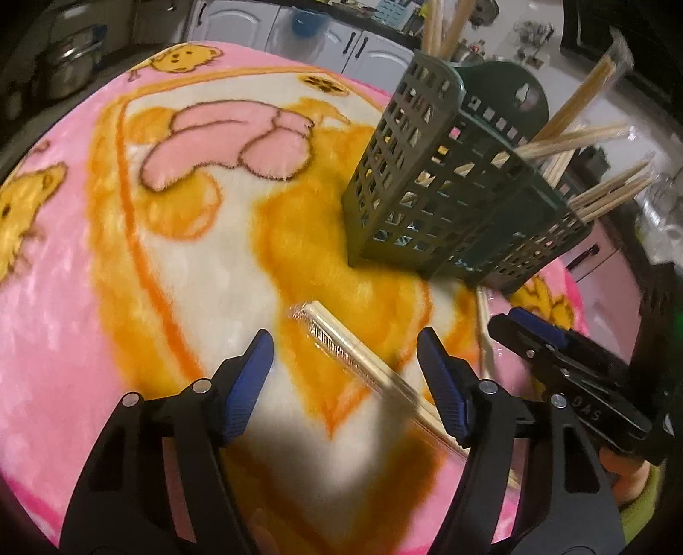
depth of pixel x=221, y=252 (centimeters) = 12.9
pixel x=260, y=128–pixel x=488, y=364 distance (centimeters) = 27.0
point-to-point distance pixel x=495, y=138–pixel x=521, y=223 (centimeters) = 7.4
farther one between pixel x=262, y=77 and pixel x=495, y=138 = pixel x=262, y=77
pixel x=260, y=128/pixel x=538, y=229 farther from lens = pixel x=260, y=128
pixel x=488, y=364 camera distance (centimeters) = 15.7
depth at pixel x=521, y=223 (centimeters) = 13.9
